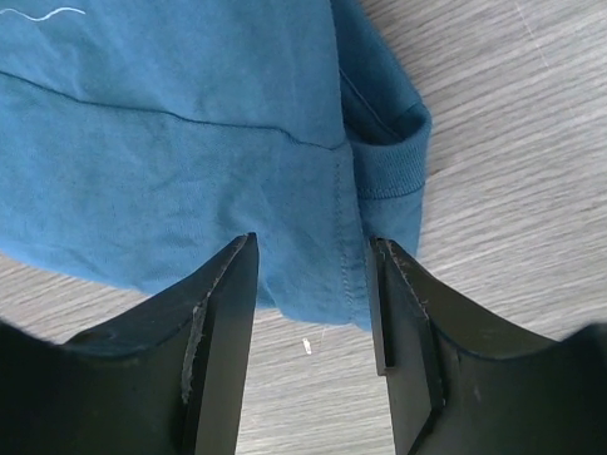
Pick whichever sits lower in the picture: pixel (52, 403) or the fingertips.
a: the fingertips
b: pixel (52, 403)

b

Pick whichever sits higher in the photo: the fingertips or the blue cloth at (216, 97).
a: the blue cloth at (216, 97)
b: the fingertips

a

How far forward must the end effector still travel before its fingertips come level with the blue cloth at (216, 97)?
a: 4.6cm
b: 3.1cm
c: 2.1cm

a

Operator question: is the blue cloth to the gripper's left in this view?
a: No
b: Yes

b

